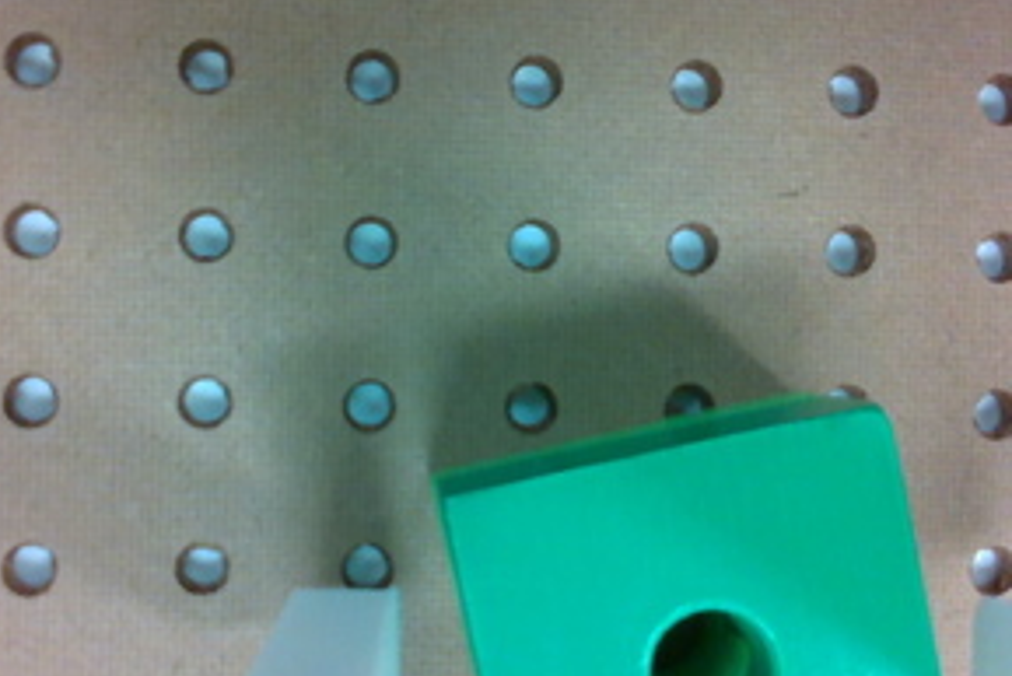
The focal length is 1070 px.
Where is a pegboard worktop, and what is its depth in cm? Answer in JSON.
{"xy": [418, 138], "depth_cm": 16.6}
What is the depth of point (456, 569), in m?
0.138
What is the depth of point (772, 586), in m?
0.140
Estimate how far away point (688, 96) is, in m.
0.172
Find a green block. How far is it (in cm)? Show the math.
Pixel: (698, 593)
Endpoints: (472, 659), (919, 571)
Apparent span = sqrt((919 - 472)**2 + (659 - 571)**2) = 456 px
Real span ~ 5.9 cm
Depth = focal length * real span / apparent span = 1070 * 5.9 / 456 = 13.8 cm
